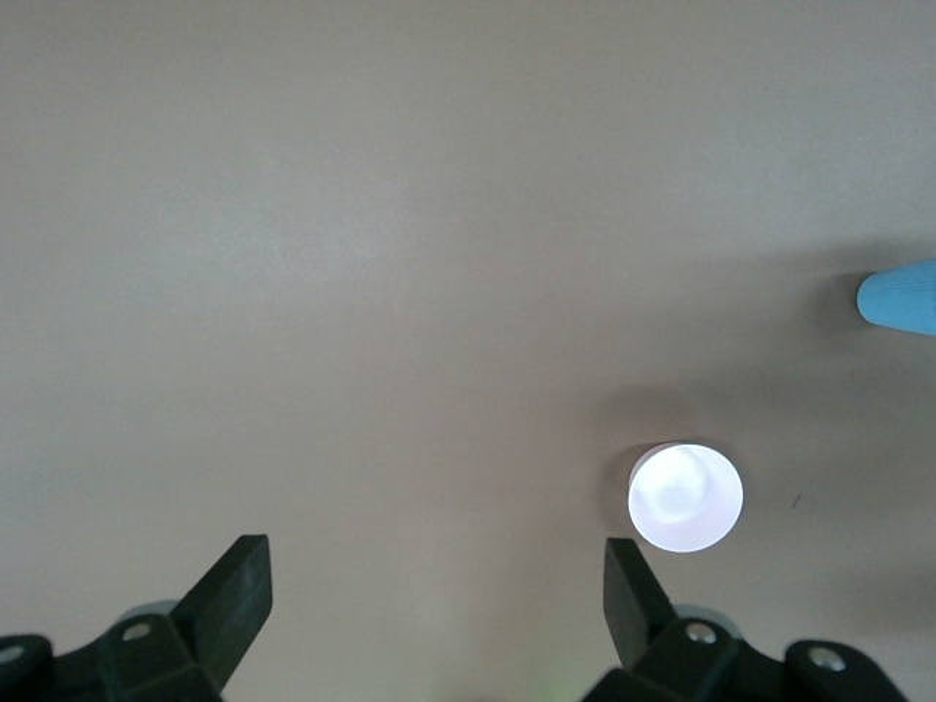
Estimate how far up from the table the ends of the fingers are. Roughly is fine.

I'd estimate 459 millimeters.

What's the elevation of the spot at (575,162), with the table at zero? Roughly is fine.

Its height is 0 millimeters.

